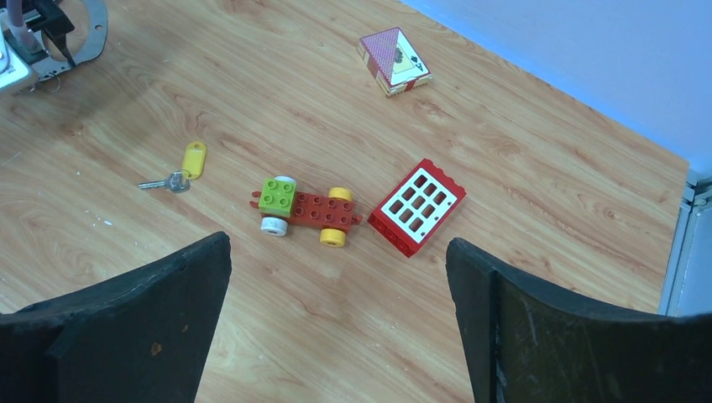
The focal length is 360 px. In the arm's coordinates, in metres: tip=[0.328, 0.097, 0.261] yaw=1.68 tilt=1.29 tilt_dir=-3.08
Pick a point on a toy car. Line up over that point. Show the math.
Toy car: at (288, 206)
Spot straight below the gripper: (311, 309)
Offset right in the image ≈ -0.029 m
Offset up in the image ≈ 0.094 m
Image right, in the arm's axes = (cos(yaw), sin(yaw)) = (cos(1.68), sin(1.68)) = (-0.109, 0.994)
Image up, in the arm's axes = (-sin(yaw), cos(yaw)) = (-0.994, -0.109)
Move = offset right × image right + offset up × image up = -0.029 × (-0.109, 0.994) + 0.094 × (-0.994, -0.109) = (-0.090, -0.039) m
New position = tip + move = (0.328, 0.097) + (-0.090, -0.039) = (0.238, 0.058) m
Length of the move = √((-0.090)² + (-0.039)²) = 0.098 m
Lined up to begin with (within 0.02 m)? 0.098 ≥ 0.02, so no
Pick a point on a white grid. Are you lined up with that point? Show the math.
White grid: at (419, 234)
Spot straight below the gripper: (311, 309)
Offset right in the image ≈ 0.109 m
Offset up in the image ≈ 0.074 m
Image right, in the arm's axes = (cos(yaw), sin(yaw)) = (cos(1.68), sin(1.68)) = (-0.109, 0.994)
Image up, in the arm's axes = (-sin(yaw), cos(yaw)) = (-0.994, -0.109)
Move = offset right × image right + offset up × image up = 0.109 × (-0.109, 0.994) + 0.074 × (-0.994, -0.109) = (-0.085, 0.100) m
New position = tip + move = (0.328, 0.097) + (-0.085, 0.100) = (0.243, 0.197) m
Length of the move = √((-0.085)² + 0.100²) = 0.131 m
Lined up (within 0.02 m)? 0.131 ≥ 0.02, so no
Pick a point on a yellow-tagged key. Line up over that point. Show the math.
Yellow-tagged key: at (194, 159)
Spot straight below the gripper: (311, 309)
Offset right in the image ≈ -0.141 m
Offset up in the image ≈ 0.161 m
Image right, in the arm's axes = (cos(yaw), sin(yaw)) = (cos(1.68), sin(1.68)) = (-0.109, 0.994)
Image up, in the arm's axes = (-sin(yaw), cos(yaw)) = (-0.994, -0.109)
Move = offset right × image right + offset up × image up = -0.141 × (-0.109, 0.994) + 0.161 × (-0.994, -0.109) = (-0.145, -0.158) m
New position = tip + move = (0.328, 0.097) + (-0.145, -0.158) = (0.183, -0.061) m
Length of the move = √((-0.145)² + (-0.158)²) = 0.214 m
Lined up to begin with (within 0.02 m)? 0.214 ≥ 0.02, so no
